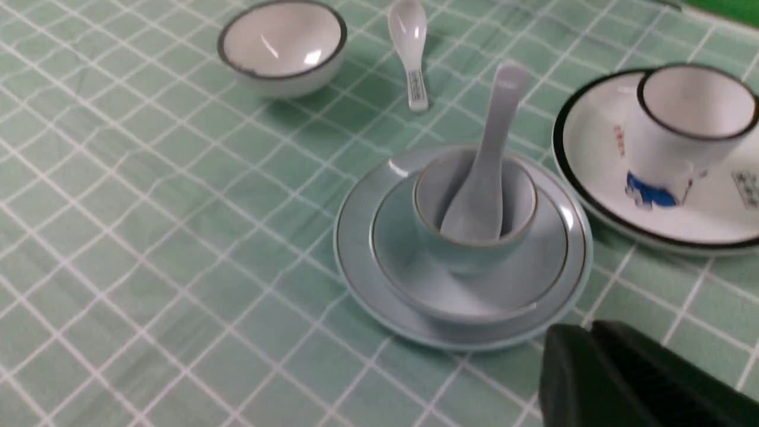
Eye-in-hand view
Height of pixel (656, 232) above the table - 2.1 centimetres
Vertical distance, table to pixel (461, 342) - 1.9 centimetres
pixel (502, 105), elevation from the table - 13.4 centimetres
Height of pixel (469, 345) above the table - 1.9 centimetres
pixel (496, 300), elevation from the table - 2.0 centimetres
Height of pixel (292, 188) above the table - 0.0 centimetres
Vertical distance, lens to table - 34.8 centimetres
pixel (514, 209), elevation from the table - 7.3 centimetres
